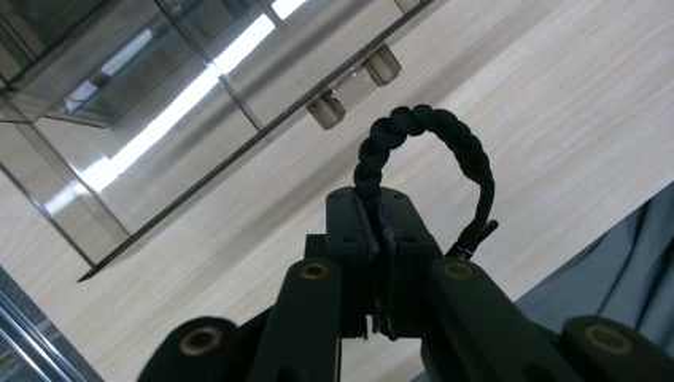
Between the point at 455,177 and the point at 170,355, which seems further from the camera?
the point at 455,177

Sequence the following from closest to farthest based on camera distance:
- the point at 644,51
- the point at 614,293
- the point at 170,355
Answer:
the point at 170,355 → the point at 644,51 → the point at 614,293

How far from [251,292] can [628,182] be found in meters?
0.236

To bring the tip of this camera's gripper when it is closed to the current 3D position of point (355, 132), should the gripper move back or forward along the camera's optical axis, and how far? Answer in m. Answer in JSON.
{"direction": "forward", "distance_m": 0.091}

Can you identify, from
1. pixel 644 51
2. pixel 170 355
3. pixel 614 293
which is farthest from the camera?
pixel 614 293

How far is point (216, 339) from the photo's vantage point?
2.22 inches

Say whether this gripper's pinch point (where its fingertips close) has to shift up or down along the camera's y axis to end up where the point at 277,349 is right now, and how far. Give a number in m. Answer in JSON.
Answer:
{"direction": "down", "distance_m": 0.016}

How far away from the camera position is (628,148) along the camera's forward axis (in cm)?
20.4

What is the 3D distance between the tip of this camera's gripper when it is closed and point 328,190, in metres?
0.095

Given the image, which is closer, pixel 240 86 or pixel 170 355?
pixel 170 355

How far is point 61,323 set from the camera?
0.690ft

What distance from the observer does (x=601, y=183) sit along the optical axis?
205 mm

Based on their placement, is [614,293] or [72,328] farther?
[614,293]

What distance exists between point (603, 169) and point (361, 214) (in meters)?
0.187

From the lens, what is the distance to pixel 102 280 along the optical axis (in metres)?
0.209

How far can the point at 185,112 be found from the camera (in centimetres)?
20.4

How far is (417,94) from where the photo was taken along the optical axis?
20.3 centimetres

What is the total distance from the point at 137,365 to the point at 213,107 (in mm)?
166

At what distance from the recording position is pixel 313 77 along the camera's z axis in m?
0.202

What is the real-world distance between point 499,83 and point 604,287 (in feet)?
0.566

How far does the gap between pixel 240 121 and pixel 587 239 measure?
0.220 metres

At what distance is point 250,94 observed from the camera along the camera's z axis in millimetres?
203

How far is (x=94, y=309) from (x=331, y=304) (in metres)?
0.216

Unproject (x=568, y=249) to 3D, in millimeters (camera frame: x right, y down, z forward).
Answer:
(140, 35, 208)

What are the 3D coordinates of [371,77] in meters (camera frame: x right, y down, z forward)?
(0.012, -0.040, 0.121)

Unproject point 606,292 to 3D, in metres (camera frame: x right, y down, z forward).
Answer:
(0.196, 0.073, 0.249)

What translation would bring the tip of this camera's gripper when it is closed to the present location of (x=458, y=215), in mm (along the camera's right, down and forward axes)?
(64, 7, 95)
